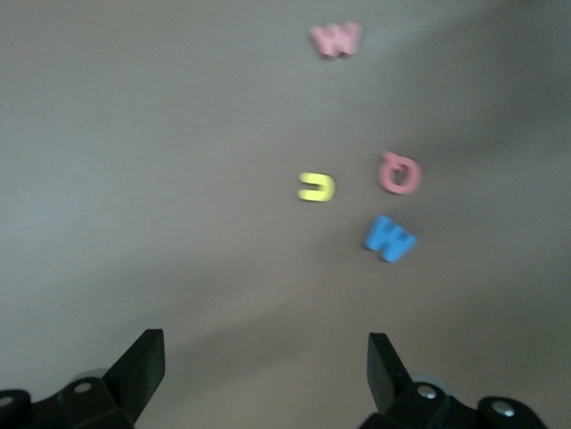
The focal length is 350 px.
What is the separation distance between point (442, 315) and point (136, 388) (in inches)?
11.27

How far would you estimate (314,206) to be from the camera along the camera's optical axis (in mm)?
306

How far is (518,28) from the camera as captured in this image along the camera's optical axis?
292 mm

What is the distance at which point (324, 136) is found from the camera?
0.978 ft

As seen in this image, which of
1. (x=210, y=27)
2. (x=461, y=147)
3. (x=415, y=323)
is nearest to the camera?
(x=210, y=27)

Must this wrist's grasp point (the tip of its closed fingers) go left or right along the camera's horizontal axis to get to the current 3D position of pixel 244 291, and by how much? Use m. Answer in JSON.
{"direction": "left", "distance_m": 0.029}

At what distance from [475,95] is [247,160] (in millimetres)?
206

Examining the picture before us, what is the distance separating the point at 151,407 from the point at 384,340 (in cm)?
28.3

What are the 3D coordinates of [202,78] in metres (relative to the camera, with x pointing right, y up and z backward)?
(-0.072, 0.117, -0.287)

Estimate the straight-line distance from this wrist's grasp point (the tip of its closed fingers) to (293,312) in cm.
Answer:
15.7

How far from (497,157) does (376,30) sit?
6.05 inches

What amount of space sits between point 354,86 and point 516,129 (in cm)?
15.0

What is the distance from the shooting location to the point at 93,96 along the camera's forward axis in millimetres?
286

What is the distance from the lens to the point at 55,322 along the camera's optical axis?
31.1 centimetres

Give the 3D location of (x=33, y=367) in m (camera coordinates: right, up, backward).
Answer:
(-0.235, -0.137, -0.316)

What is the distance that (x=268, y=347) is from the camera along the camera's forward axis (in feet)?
1.06

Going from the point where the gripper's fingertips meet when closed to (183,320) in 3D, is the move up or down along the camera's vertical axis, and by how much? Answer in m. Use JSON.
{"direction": "down", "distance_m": 0.031}

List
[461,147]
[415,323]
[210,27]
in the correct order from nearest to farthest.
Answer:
[210,27], [461,147], [415,323]

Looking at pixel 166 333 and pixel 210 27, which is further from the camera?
pixel 166 333

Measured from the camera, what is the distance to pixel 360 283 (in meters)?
0.32

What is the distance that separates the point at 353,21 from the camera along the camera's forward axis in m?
0.29

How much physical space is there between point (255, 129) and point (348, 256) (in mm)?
139

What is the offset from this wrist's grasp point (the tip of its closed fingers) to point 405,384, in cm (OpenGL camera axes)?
(4.9, 0.7, 5.1)

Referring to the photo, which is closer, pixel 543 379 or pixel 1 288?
pixel 1 288

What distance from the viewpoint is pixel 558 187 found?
1.027 ft

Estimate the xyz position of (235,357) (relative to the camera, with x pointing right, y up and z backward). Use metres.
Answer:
(-0.050, -0.129, -0.322)

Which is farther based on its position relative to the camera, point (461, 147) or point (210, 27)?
point (461, 147)
